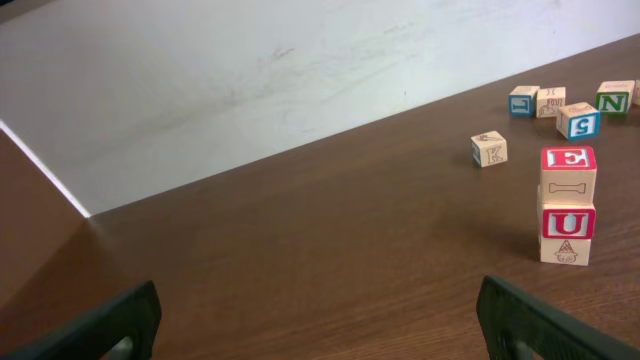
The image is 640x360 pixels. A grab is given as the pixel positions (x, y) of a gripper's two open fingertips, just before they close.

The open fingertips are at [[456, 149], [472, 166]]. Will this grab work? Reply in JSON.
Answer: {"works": false, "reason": "slips"}

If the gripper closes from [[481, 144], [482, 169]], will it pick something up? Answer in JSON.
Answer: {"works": true}

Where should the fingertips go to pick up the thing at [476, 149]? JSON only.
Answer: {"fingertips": [[466, 160], [511, 149]]}

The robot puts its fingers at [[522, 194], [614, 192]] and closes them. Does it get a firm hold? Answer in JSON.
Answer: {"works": true}

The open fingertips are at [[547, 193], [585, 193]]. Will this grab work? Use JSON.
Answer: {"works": false, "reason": "too_narrow"}

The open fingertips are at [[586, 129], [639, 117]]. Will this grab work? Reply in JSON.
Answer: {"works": false, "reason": "finger_hits_object"}

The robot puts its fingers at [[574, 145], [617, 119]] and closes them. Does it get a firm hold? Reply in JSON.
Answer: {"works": false, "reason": "slips"}

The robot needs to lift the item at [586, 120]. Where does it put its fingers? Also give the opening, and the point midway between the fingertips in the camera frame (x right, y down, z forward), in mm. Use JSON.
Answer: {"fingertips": [[551, 132], [601, 121]], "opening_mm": 51, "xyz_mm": [306, -65, 384]}

